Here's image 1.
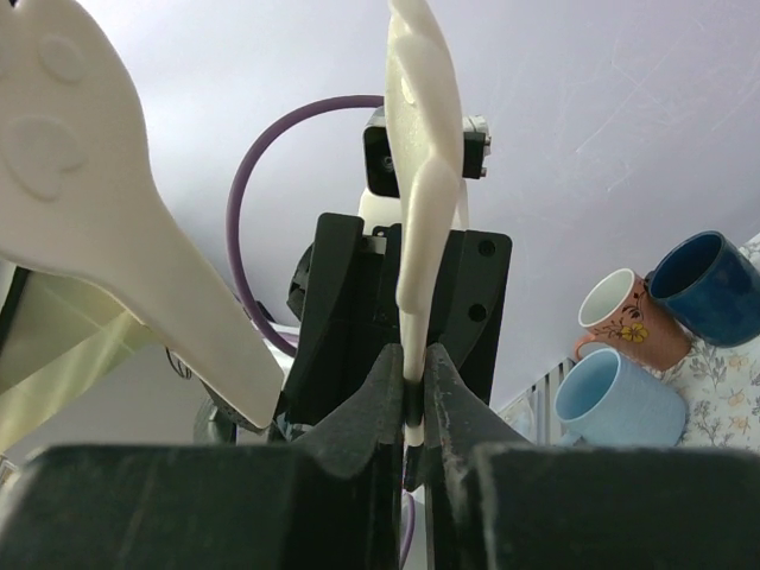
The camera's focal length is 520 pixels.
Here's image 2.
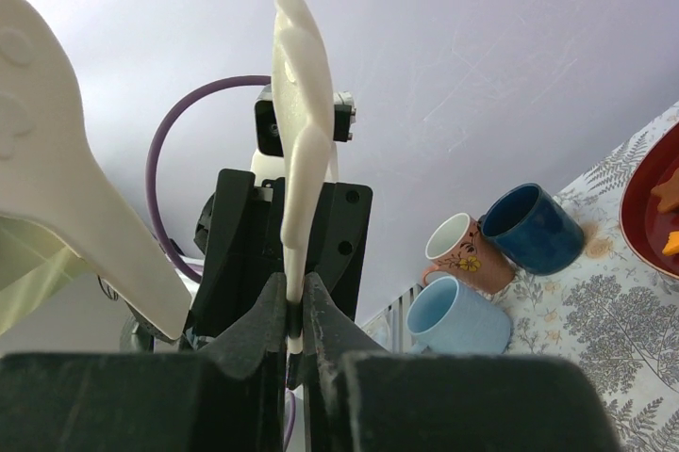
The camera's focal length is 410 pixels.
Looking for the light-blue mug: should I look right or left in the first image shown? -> right
